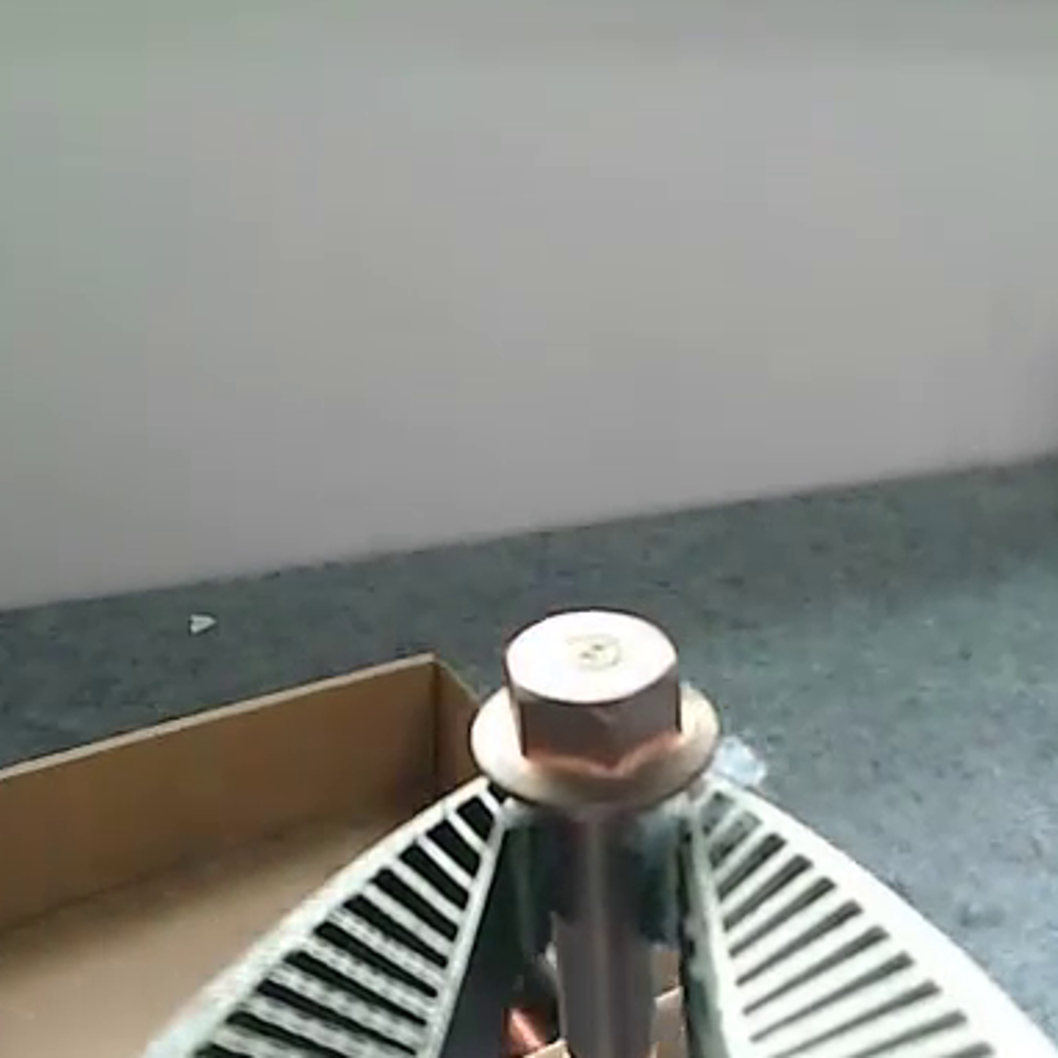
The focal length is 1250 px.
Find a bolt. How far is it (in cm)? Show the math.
Position in the image: (594, 682)
Edges: (510, 693), (679, 693)
Apparent size = 679 - 510 = 169 px
Physical size: about 1.6 cm
Depth = focal length * physical size / apparent size = 1250 * 1.6 / 169 = 11.8 cm
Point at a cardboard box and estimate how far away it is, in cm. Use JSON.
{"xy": [90, 882], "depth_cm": 35.4}
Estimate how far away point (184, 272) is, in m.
0.44
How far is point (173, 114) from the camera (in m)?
0.41
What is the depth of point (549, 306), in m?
0.50
